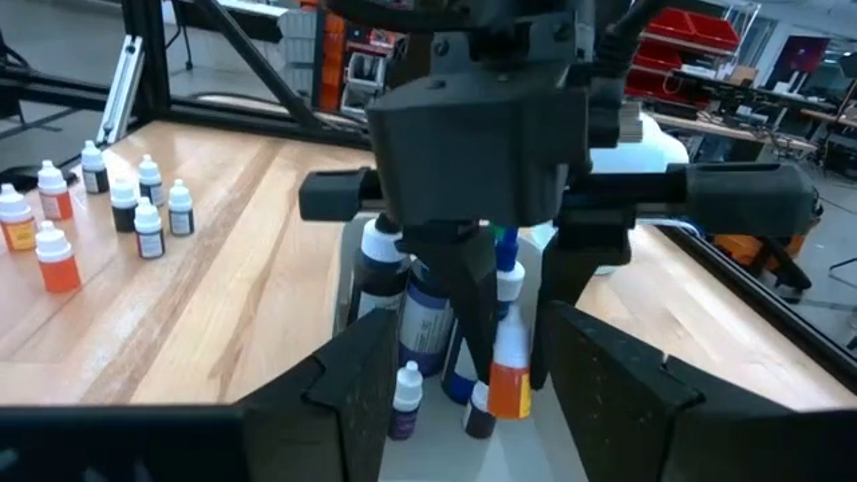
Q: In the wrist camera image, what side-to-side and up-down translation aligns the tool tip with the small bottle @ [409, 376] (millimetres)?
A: 22 left / 88 down
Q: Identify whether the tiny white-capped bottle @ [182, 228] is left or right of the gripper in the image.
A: left
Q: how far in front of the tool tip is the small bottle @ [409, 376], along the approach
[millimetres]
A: 90
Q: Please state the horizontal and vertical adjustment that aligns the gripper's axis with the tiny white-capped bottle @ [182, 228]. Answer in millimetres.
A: 228 left / 65 down
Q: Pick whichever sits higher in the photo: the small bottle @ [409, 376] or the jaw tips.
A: the jaw tips
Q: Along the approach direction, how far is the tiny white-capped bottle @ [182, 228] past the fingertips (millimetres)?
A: 261
